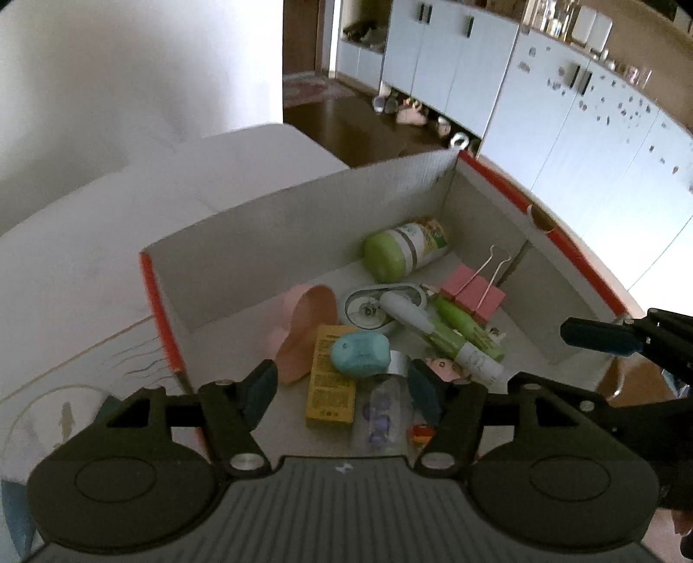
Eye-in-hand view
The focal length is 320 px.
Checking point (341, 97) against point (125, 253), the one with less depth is point (125, 253).
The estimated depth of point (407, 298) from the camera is 27 cm.
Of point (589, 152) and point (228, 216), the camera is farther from point (589, 152).
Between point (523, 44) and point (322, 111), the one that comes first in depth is point (523, 44).
